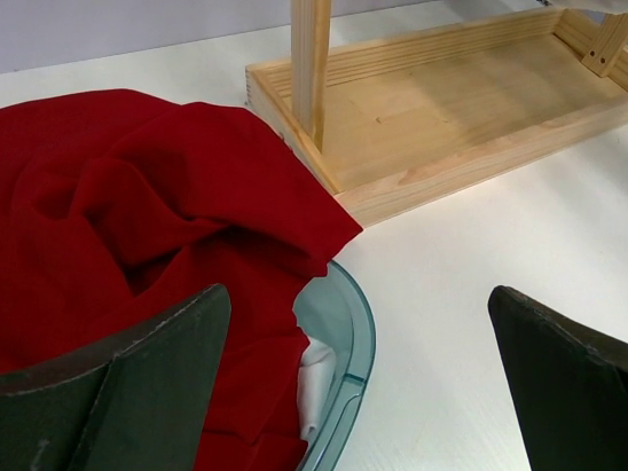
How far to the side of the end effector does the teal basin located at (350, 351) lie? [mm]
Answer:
left: 11 mm
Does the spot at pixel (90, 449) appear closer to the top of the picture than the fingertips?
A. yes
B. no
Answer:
B
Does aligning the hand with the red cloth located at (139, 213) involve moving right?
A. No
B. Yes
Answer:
A
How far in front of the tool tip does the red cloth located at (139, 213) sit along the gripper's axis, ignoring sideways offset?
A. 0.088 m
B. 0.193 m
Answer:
A
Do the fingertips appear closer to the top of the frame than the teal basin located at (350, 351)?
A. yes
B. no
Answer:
A
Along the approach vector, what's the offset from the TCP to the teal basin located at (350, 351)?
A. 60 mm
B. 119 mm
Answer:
A
